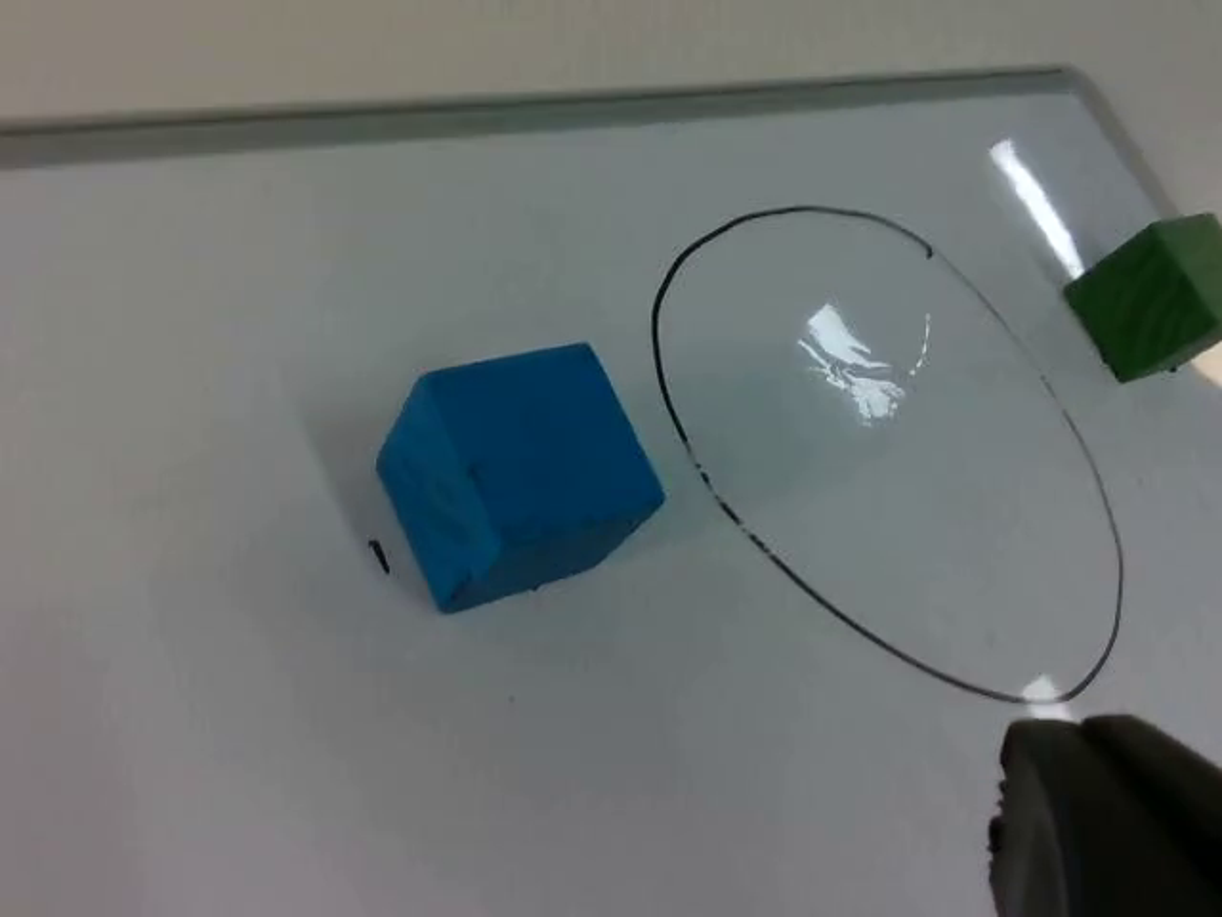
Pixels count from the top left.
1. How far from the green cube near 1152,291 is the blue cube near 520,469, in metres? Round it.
0.32
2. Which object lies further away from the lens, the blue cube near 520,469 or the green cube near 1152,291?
green cube
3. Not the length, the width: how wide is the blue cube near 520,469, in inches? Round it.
3
